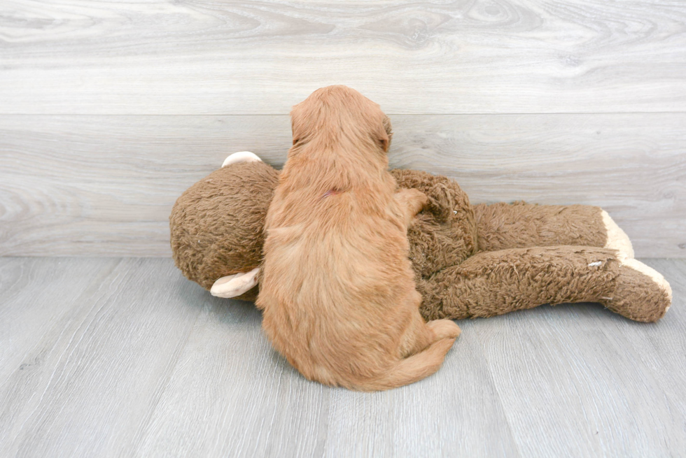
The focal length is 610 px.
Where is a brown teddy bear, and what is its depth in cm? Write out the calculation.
Position in the image: (439, 246)
Edges: (169, 218), (663, 277)
Span in pixels = sqrt((663 - 169)^2 + (277 - 218)^2) = 498 px
Physical span: about 54.0 cm
Distance = focal length * physical span / span in pixels = 610 * 54.0 / 498 = 66.1 cm
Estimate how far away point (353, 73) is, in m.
0.703
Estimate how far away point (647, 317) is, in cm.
65.8
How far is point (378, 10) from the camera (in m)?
0.685
